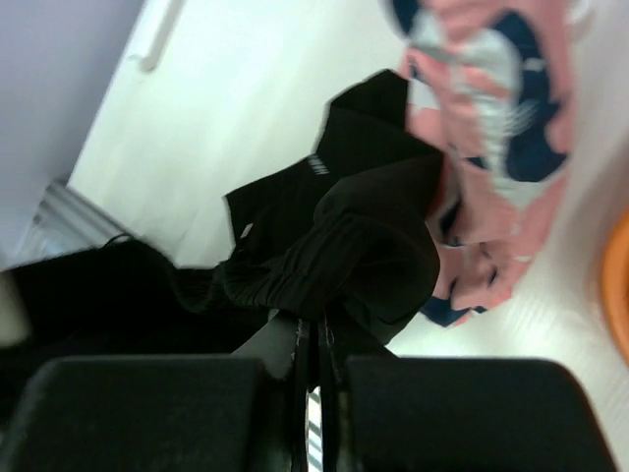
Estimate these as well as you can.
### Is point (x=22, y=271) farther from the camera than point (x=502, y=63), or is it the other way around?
point (x=22, y=271)

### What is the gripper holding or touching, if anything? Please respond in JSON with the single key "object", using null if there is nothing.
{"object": "black fabric"}

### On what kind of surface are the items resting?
They are resting on a white surface.

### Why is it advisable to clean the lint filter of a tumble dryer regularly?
A clean filter allows air to flow freely and reduces the risk of fire.

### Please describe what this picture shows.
A dark gripper is at a piece of black fabric, with a pink, navy and white patterned cloth lying nearby and part of an orange rounded object visible at the right edge.

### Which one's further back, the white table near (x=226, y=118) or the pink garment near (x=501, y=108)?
the white table

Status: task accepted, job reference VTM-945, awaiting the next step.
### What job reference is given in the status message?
VTM-945

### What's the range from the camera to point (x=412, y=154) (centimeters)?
about 38.5 cm

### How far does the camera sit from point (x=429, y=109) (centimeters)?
about 38.1 cm

